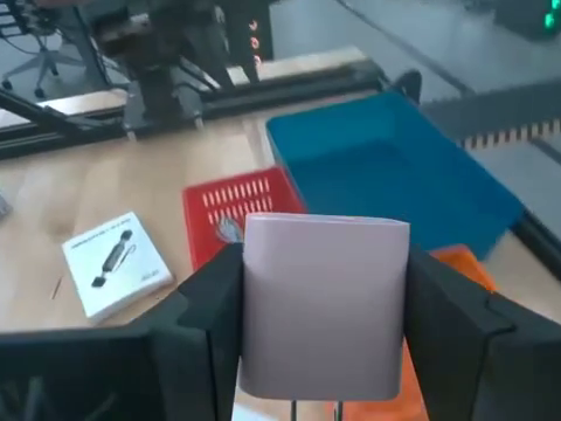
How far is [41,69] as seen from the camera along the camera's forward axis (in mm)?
2917

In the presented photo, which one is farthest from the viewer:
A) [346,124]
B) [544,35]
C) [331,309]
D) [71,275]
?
[544,35]

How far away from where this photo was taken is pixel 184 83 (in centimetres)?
62.1

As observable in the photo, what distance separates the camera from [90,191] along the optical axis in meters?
0.522

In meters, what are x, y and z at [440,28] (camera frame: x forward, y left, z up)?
(3.388, -1.454, 1.655)

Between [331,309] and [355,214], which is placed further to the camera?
[355,214]

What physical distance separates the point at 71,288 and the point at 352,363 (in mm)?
394

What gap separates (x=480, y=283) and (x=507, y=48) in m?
3.400

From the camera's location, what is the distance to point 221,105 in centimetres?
63.2

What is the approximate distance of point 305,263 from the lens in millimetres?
89

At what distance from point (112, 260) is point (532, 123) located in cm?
243.7

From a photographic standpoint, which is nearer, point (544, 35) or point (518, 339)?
point (518, 339)

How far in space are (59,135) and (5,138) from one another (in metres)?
0.091

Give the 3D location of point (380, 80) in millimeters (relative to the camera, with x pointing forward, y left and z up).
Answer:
(647, -173, 224)

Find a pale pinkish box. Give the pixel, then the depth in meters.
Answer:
[323,301], 0.089 meters

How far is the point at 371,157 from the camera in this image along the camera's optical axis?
523mm

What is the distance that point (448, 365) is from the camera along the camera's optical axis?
0.254ft

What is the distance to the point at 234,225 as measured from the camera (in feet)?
1.379
